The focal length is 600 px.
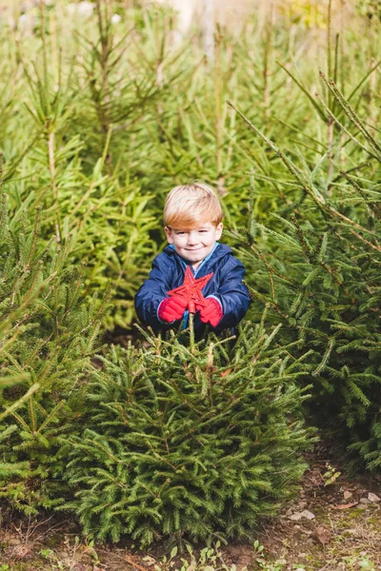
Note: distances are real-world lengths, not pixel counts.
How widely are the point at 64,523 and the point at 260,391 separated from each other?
1204mm

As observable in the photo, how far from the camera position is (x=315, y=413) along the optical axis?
3570mm

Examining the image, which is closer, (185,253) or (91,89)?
(185,253)

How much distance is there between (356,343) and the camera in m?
3.09

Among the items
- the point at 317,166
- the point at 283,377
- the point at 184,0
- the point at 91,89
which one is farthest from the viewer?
the point at 184,0

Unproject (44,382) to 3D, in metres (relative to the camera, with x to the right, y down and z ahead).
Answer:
(-0.68, 0.45, 2.76)

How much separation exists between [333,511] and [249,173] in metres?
1.85

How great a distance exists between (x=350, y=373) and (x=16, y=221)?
2.16m

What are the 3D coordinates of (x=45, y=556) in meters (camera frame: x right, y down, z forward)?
(-0.67, 1.25, 2.75)

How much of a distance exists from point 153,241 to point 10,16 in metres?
5.44

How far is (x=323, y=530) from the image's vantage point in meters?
3.01

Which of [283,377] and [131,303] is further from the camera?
[131,303]

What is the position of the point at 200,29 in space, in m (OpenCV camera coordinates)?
(0.15, -3.96, 9.22)

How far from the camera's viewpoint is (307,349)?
132 inches

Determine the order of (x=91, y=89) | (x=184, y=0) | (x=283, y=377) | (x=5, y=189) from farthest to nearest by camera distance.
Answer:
1. (x=184, y=0)
2. (x=91, y=89)
3. (x=5, y=189)
4. (x=283, y=377)

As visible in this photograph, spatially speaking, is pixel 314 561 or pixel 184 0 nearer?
pixel 314 561

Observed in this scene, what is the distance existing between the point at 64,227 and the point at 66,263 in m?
0.24

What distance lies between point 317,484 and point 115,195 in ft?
8.54

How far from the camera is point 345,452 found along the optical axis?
11.5 feet

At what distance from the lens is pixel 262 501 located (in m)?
2.91

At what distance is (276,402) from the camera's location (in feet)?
9.24

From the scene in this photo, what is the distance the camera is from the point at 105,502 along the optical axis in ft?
8.81

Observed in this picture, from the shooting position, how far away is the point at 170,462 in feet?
8.73
